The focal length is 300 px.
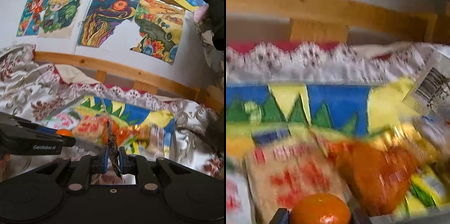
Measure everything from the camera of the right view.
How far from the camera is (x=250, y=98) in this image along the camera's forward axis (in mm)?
388

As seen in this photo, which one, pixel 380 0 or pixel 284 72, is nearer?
pixel 284 72

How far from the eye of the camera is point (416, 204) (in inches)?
10.15

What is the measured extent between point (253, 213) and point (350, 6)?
0.459 meters

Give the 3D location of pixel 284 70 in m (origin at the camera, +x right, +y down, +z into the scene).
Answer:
(-0.078, -0.062, 0.432)

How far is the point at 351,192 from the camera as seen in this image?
23.8 centimetres

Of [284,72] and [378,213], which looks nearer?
[378,213]

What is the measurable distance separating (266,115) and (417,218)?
0.237 metres

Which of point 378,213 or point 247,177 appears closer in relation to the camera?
point 378,213

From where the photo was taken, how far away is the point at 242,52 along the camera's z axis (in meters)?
0.407

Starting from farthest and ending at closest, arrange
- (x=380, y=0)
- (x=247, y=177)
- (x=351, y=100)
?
(x=380, y=0)
(x=351, y=100)
(x=247, y=177)

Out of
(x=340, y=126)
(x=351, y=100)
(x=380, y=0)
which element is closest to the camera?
(x=340, y=126)

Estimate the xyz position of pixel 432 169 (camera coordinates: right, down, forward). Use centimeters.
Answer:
(10.0, 5.8, 29.8)

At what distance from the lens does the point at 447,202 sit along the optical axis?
10.22 inches

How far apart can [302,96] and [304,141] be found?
0.136 m

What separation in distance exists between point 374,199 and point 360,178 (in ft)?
0.069

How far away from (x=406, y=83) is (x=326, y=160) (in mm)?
236

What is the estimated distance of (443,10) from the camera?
2.400 feet

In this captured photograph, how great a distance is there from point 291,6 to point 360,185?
1.250 feet

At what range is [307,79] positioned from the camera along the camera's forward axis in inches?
17.68

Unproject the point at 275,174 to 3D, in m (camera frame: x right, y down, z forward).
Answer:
(-0.052, 0.052, 0.242)

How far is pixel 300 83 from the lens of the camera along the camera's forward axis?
41.6 centimetres

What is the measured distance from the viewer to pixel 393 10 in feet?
2.004
